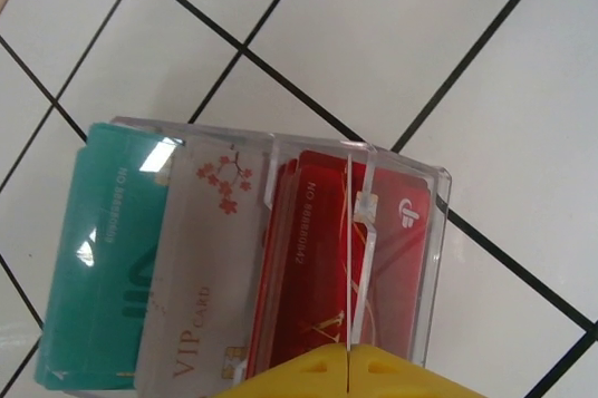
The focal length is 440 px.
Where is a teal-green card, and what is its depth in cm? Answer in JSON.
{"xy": [88, 351], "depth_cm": 15.1}
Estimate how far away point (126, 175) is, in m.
0.155
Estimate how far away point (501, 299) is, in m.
0.164
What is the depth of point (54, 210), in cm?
26.4
